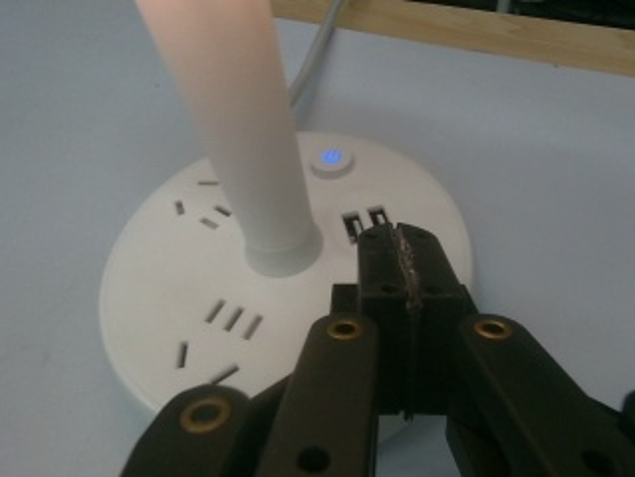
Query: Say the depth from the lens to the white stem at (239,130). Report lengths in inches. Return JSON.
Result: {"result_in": 3.5}
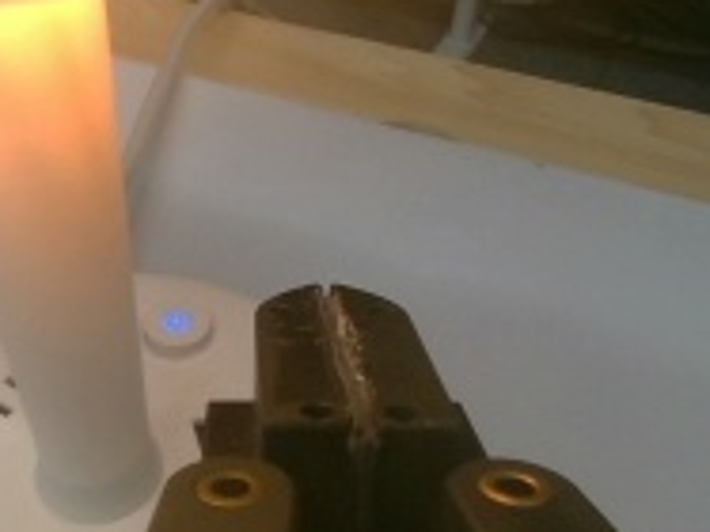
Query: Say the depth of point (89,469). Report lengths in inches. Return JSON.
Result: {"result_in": 5.3}
